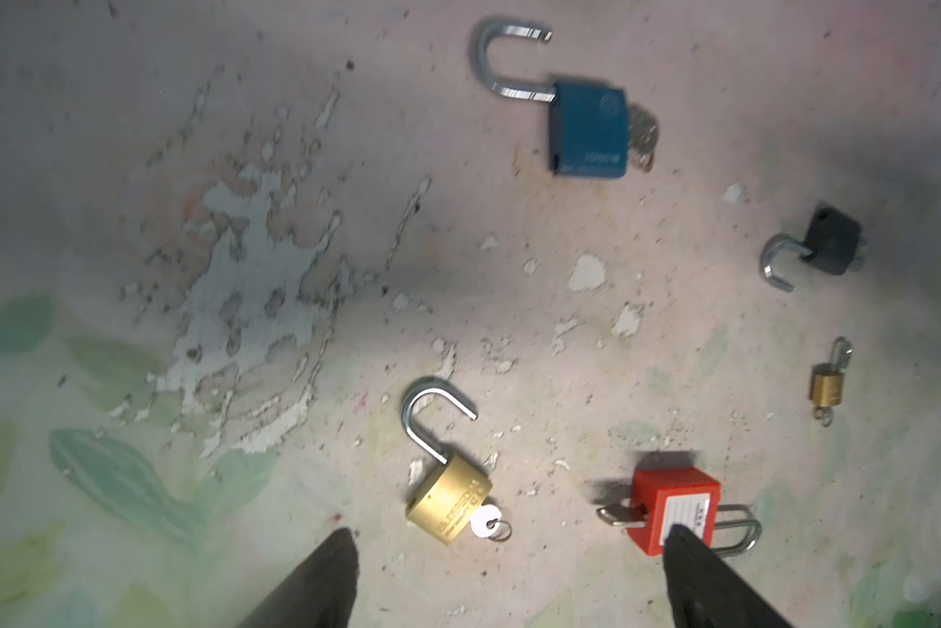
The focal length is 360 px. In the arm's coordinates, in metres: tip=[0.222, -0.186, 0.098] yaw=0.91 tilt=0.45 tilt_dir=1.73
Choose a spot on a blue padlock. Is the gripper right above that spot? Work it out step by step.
Blue padlock: at (587, 106)
Going straight down, the gripper lands at: (445, 417)
Error right in the image ≈ 0.064 m
Error up in the image ≈ 0.134 m
Image right, in the arm's axes = (cos(yaw), sin(yaw)) = (cos(0.91), sin(0.91)) = (0.614, 0.790)
Image up, in the arm's axes = (-sin(yaw), cos(yaw)) = (-0.790, 0.614)
Move = error right · image right + error up · image up = 0.064 · (0.614, 0.790) + 0.134 · (-0.790, 0.614) = (-0.067, 0.133) m
Target = tip + move = (0.222, -0.186) + (-0.067, 0.133) = (0.155, -0.053) m
Distance to move = √((-0.067)² + 0.133²) = 0.149 m
Lined up (within 0.02 m)? 0.149 ≥ 0.02, so no
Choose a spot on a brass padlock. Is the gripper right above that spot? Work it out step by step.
Brass padlock: at (826, 391)
Going straight down, the gripper lands at: (445, 417)
Error right in the image ≈ 0.251 m
Error up in the image ≈ -0.008 m, after correcting for the viewing angle (in raw pixels, the point is above the landing spot)
Image right, in the arm's axes = (cos(yaw), sin(yaw)) = (cos(0.91), sin(0.91)) = (0.614, 0.790)
Image up, in the arm's axes = (-sin(yaw), cos(yaw)) = (-0.790, 0.614)
Move = error right · image right + error up · image up = 0.251 · (0.614, 0.790) + (-0.008) · (-0.790, 0.614) = (0.160, 0.193) m
Target = tip + move = (0.222, -0.186) + (0.160, 0.193) = (0.382, 0.007) m
Distance to move = √(0.160² + 0.193²) = 0.251 m
Lined up (within 0.02 m)? 0.251 ≥ 0.02, so no
